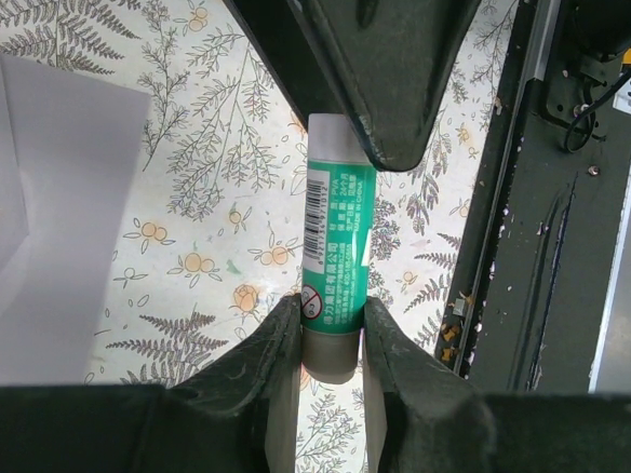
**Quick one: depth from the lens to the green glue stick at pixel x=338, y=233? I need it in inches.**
about 4.8 inches

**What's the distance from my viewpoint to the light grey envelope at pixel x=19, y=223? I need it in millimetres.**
about 305 millimetres

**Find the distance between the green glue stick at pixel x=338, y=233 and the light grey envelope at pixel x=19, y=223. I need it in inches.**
about 10.5 inches

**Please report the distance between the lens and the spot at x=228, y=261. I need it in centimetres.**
about 33.3 centimetres

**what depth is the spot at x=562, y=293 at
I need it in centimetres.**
about 39.1 centimetres

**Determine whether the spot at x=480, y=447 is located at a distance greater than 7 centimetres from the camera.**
no

